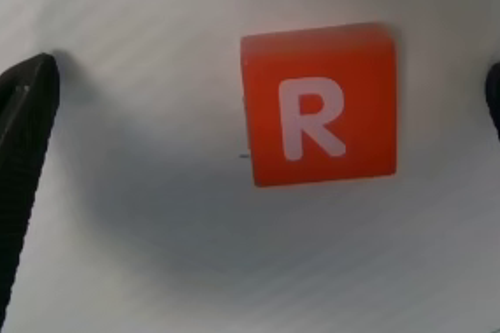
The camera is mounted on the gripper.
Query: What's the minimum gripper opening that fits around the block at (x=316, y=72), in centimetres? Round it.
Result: 3
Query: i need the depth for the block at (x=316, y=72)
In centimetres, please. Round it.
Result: 11
